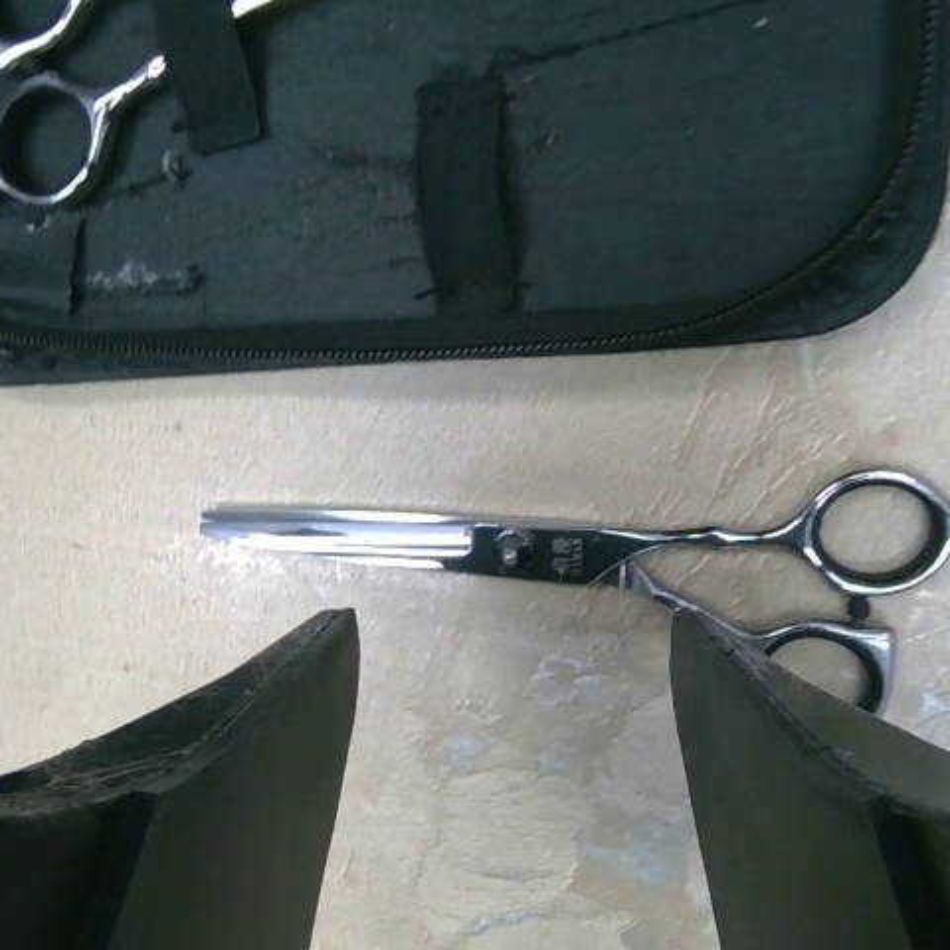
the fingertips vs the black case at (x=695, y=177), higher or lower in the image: lower
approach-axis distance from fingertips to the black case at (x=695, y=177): 5.4 cm
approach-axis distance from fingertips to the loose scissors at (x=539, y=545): 2.8 cm
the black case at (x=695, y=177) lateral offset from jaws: 3.1 cm right
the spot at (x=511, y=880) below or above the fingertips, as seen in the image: below
